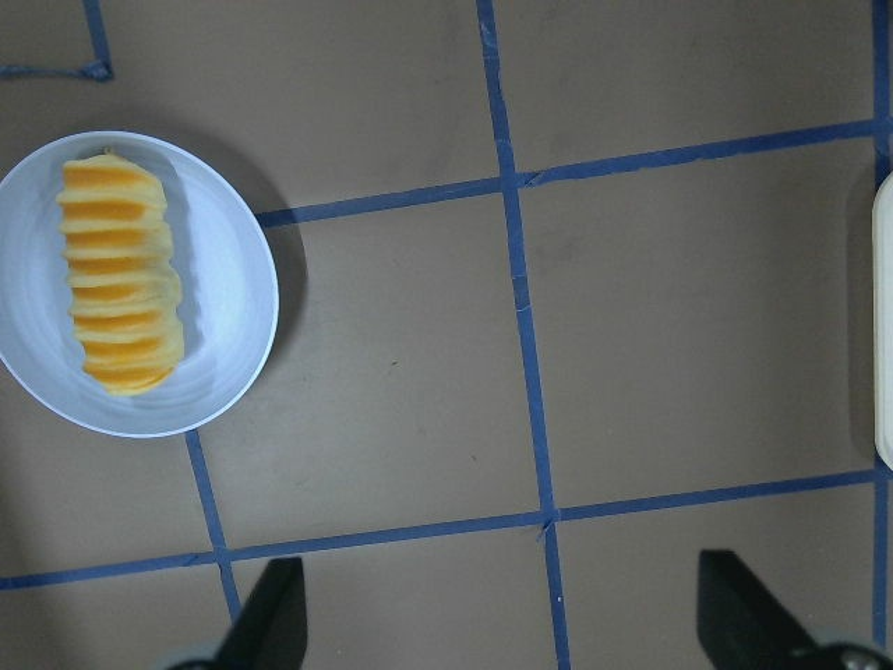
For alignment with the plate seen at (228, 310), is a left correction of the hand required?
Answer:
Yep.
Straight-line distance, gripper fingertips to the bread seen at (119, 243) (mm)? Just the number.
Answer:
336
would 410 mm of forward travel leave the gripper short of the plate seen at (228, 310)
Answer:
Nope.
